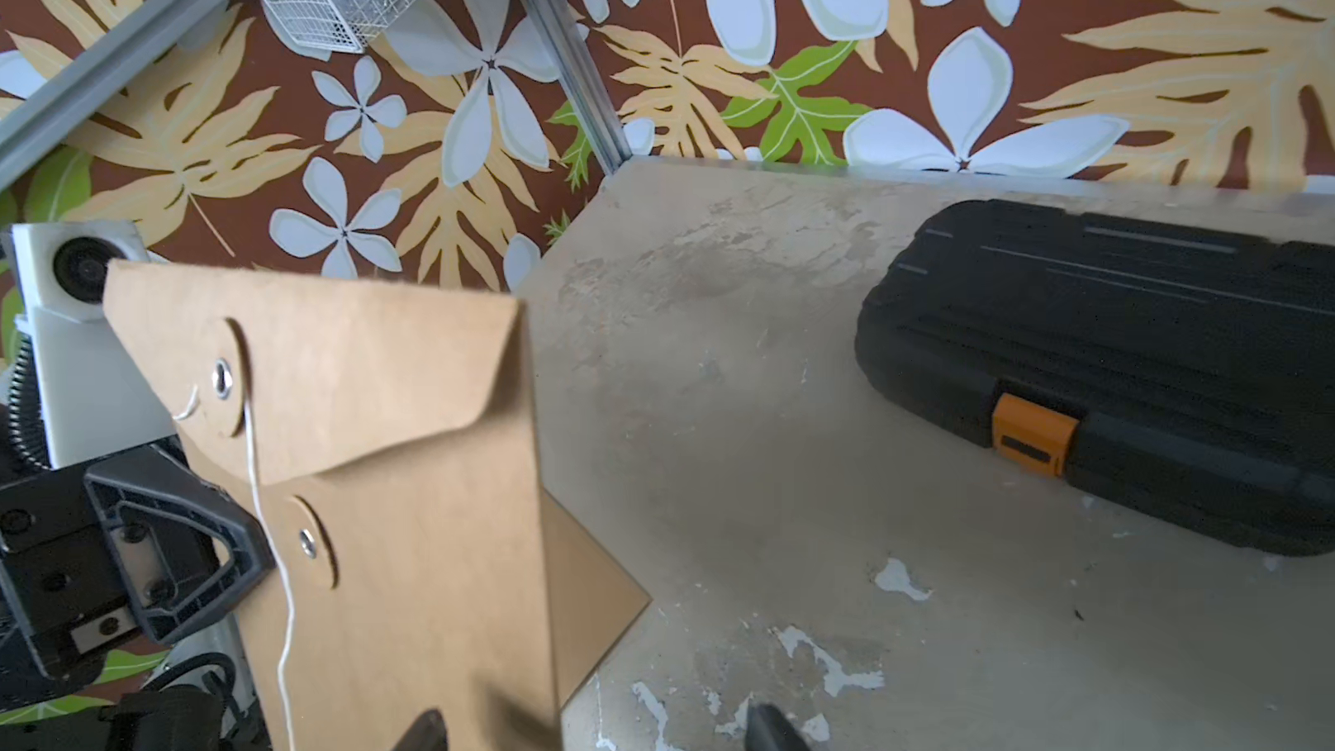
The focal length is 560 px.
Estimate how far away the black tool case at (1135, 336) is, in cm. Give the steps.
True size ≈ 15.6 cm
Edge pixels: (1112, 501), (1151, 222)
Size in the image = √((1151 - 1112)² + (501 - 222)²) = 282 px
Distance = focal length × true size / size in the image = 560 × 15.6 / 282 = 31.0 cm
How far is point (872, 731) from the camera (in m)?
0.316
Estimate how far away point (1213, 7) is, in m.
0.344
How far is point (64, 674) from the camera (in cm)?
19.8
